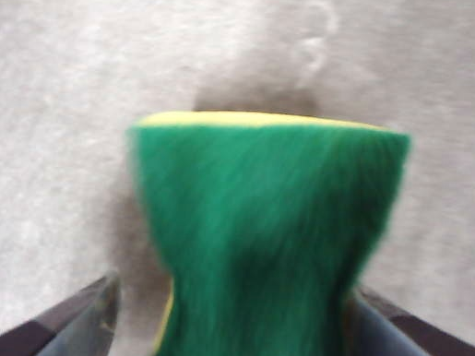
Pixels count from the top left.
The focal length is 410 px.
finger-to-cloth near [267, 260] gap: 3.6 centimetres
